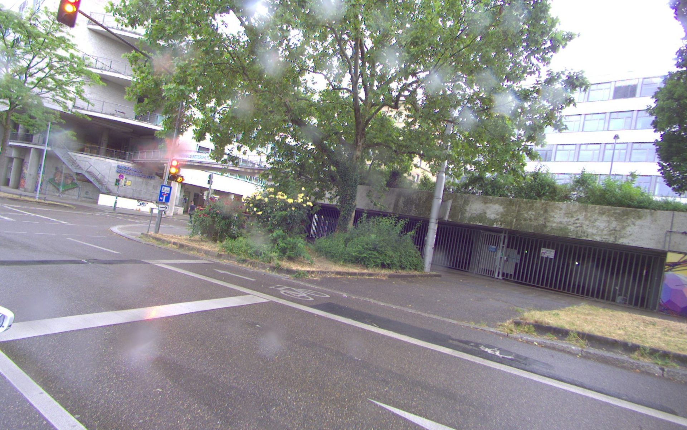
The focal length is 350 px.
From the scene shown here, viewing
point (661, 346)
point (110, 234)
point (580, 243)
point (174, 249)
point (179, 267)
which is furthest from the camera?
point (580, 243)

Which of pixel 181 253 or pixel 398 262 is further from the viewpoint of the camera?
pixel 398 262

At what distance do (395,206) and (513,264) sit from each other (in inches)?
289

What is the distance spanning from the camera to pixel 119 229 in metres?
16.2

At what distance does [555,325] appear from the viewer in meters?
6.52

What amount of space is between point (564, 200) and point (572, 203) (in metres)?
0.84

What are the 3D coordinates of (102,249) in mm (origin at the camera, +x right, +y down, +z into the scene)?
(-6775, 658, 9870)

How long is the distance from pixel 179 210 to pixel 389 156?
28.6 metres

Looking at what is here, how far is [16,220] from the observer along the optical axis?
14.2m

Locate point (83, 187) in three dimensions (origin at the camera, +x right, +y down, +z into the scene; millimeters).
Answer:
(-27532, -3711, 37188)

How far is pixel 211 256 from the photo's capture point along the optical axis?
11.3 meters

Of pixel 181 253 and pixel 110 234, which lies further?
pixel 110 234

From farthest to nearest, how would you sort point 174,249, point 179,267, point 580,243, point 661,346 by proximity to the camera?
point 580,243, point 174,249, point 179,267, point 661,346

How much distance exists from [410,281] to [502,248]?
8.70 meters

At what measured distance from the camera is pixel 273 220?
11.2 metres

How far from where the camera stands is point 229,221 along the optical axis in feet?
43.8

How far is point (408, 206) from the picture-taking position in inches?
840

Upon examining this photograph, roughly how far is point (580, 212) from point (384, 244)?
31.5 feet

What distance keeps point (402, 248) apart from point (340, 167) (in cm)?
474

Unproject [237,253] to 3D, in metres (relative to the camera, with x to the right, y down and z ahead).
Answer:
(-3.33, 0.86, 10.88)

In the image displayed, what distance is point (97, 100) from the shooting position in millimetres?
37488

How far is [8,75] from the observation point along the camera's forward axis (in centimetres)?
2345

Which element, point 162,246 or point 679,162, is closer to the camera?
point 679,162
